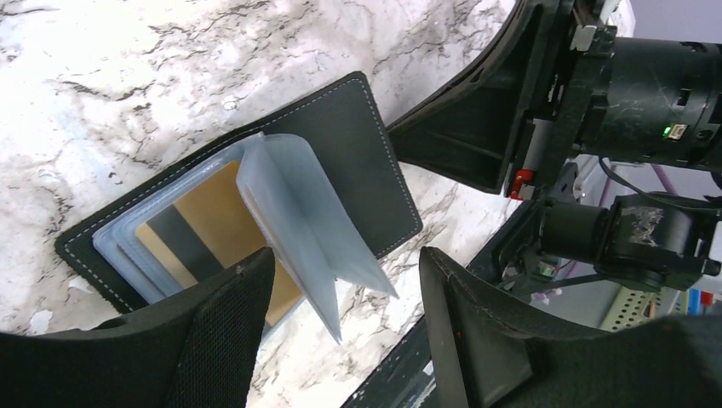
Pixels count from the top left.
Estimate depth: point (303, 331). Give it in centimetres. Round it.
~23 centimetres
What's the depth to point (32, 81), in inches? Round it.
~5 inches
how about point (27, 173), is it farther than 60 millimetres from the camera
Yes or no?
yes
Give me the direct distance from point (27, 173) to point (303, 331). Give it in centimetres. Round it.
~16 centimetres
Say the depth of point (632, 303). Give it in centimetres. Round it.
~67 centimetres
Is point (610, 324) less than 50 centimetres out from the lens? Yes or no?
no
